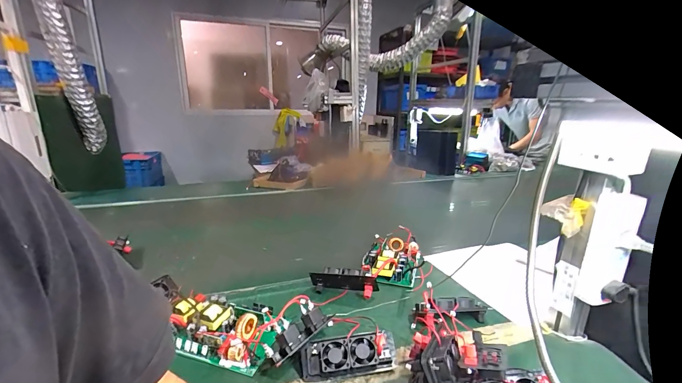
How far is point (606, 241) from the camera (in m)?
0.462
